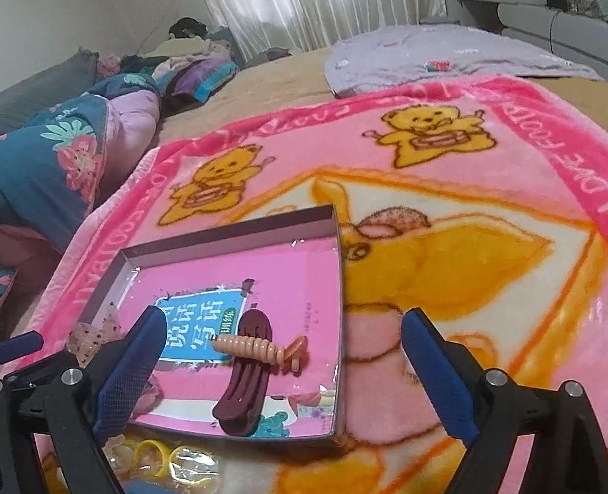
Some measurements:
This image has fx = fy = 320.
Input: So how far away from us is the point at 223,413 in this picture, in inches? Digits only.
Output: 7.7
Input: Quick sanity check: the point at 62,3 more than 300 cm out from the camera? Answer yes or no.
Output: No.
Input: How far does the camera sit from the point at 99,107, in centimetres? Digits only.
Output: 58.8
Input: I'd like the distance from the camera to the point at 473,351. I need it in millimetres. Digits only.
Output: 201
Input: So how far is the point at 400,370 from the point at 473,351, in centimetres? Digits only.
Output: 5.7
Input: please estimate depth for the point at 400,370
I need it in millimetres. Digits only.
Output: 214
